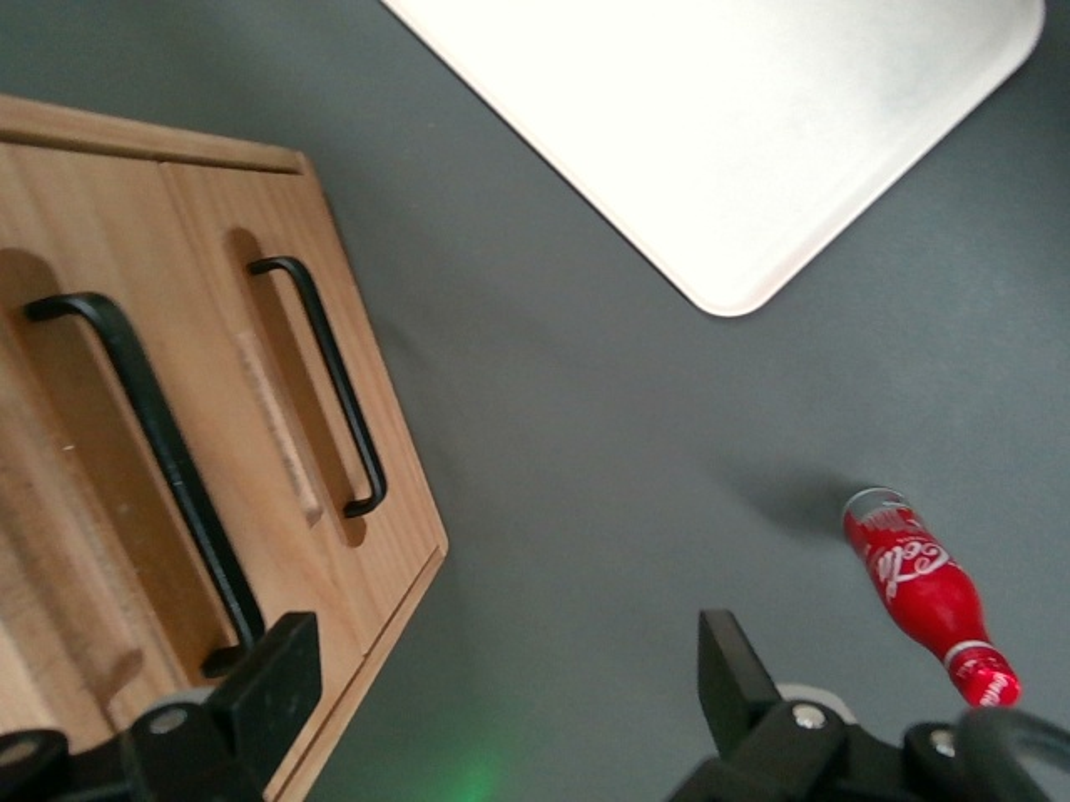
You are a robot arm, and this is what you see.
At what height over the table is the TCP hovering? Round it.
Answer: 0.36 m.
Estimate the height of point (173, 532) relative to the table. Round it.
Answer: 0.27 m.
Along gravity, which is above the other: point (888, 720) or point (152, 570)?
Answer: Point (152, 570).
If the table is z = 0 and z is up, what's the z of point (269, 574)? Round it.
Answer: 0.22 m.
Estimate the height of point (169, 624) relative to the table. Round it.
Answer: 0.29 m.
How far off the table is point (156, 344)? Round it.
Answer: 0.22 m.
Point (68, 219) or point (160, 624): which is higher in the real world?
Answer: Point (160, 624).
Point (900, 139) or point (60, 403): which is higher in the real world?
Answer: Point (60, 403).
